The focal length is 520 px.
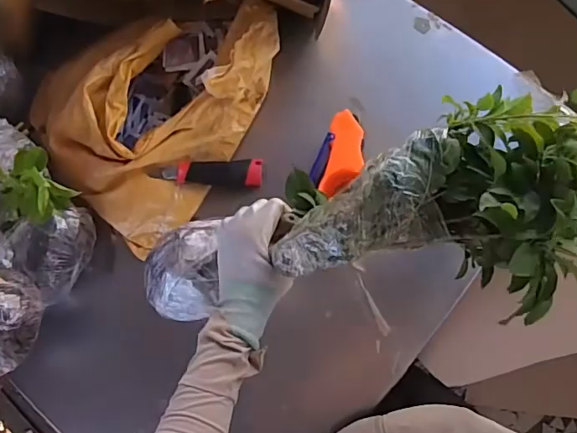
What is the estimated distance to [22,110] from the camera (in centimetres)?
83.1

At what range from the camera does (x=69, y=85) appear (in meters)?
0.81

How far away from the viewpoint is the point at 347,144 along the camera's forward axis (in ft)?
2.26

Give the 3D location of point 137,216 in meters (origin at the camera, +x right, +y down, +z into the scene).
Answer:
(-0.226, -0.001, 0.750)

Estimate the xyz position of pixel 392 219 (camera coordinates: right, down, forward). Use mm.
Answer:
(90, 2, 440)

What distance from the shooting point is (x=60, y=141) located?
0.71m

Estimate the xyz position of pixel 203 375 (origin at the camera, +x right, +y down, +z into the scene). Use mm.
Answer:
(-83, 149, 470)

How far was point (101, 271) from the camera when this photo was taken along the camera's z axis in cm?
79.8

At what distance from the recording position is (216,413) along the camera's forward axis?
18.11 inches

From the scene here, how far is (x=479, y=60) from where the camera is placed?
73.5 centimetres

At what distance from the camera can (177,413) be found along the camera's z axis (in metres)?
0.46

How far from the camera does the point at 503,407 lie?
1.36m

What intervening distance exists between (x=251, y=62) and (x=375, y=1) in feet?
0.84
